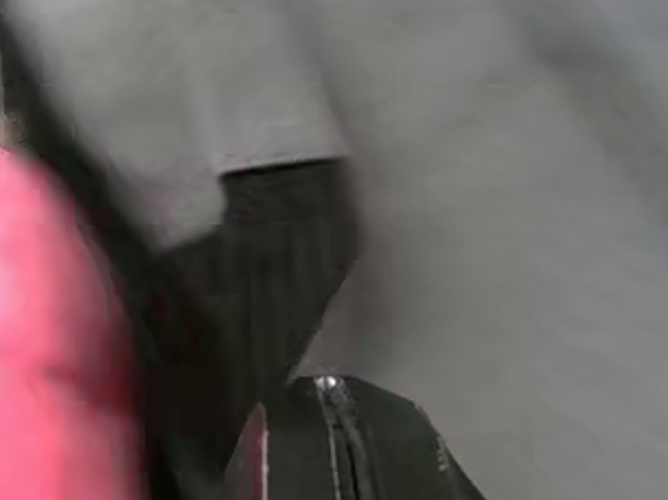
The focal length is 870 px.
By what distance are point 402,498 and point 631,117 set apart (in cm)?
11.6

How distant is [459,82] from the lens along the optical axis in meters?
0.178

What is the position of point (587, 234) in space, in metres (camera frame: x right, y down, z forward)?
(0.043, -0.002, 0.155)

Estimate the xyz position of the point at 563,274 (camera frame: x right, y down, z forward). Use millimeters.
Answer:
(39, 4, 153)

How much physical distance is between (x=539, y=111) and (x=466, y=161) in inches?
0.64

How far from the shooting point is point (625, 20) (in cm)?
17.9

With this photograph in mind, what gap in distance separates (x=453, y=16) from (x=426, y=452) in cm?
12.8

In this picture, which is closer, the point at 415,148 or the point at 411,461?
the point at 411,461

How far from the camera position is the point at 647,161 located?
0.160 m

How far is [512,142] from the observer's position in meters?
0.168

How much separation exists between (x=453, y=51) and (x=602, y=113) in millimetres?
33

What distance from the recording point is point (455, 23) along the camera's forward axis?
18.4cm

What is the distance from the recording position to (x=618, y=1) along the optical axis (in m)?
0.182

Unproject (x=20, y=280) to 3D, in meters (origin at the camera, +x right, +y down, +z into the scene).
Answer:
(-0.047, 0.005, 0.126)

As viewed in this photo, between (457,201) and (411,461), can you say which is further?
(457,201)

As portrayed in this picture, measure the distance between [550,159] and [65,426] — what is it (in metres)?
0.098

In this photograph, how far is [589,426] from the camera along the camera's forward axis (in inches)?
5.49

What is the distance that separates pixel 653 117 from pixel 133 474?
112 millimetres

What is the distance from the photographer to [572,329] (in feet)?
0.487

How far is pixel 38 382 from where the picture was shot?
0.120 metres
